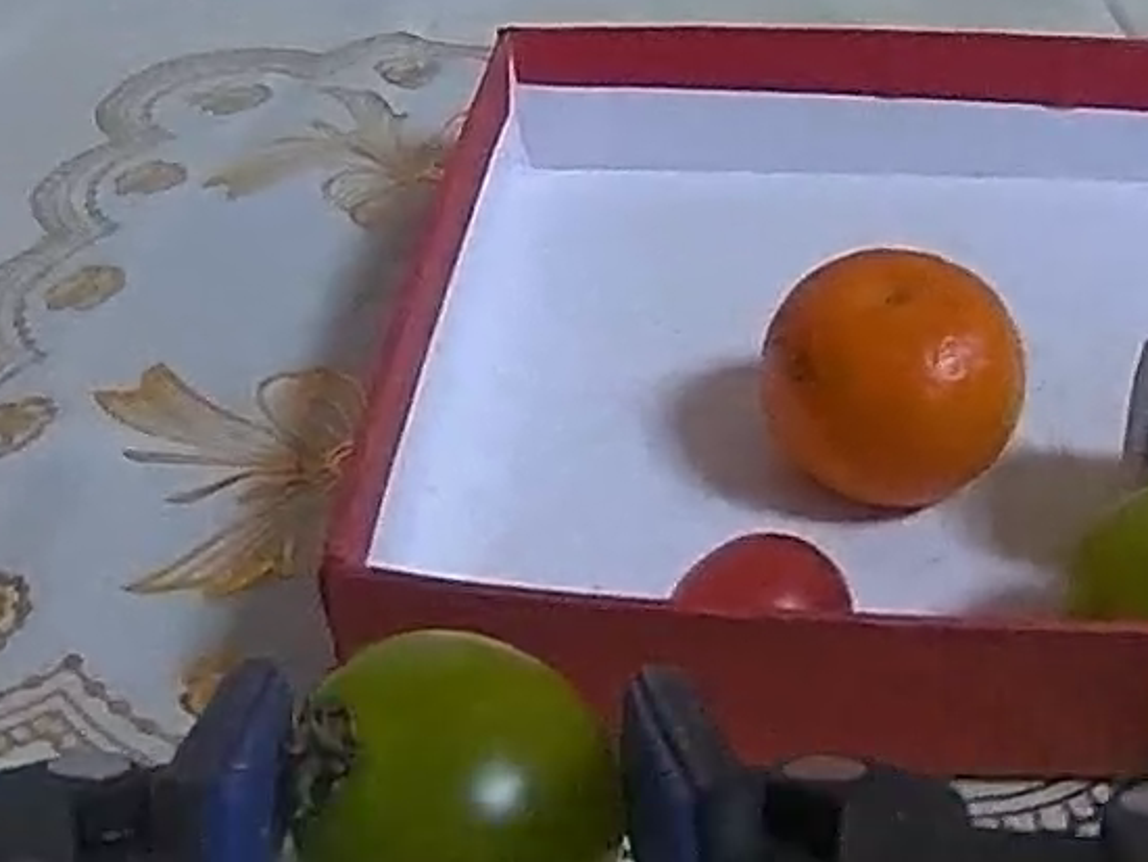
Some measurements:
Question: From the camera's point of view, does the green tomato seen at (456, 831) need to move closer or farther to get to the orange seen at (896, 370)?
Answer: farther

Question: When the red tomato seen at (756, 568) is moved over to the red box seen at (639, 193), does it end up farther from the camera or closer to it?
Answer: farther

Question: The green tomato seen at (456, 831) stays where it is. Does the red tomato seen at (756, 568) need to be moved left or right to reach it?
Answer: left

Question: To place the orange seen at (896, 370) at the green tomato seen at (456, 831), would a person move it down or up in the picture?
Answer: down

